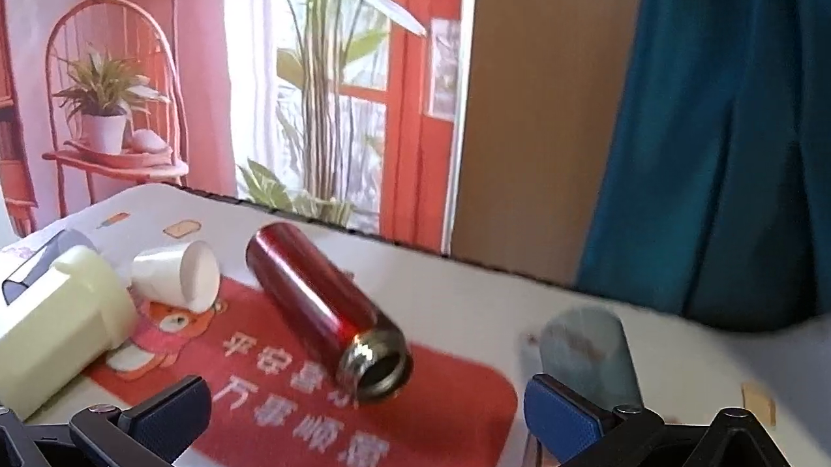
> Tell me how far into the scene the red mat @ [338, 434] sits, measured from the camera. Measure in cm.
The range from the camera to the red mat @ [338, 434] is 31.3 cm.
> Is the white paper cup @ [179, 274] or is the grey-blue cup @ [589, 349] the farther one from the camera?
Between the white paper cup @ [179, 274] and the grey-blue cup @ [589, 349], the one lying at greater depth is the white paper cup.
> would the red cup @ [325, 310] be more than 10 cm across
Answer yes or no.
no
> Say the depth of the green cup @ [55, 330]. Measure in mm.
From the lens, the green cup @ [55, 330] is about 295 mm away.
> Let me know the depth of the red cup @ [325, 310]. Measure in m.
From where the picture was taken, the red cup @ [325, 310] is about 0.348 m away.
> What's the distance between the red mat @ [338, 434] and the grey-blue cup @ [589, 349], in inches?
The distance from the red mat @ [338, 434] to the grey-blue cup @ [589, 349] is 7.1 in.
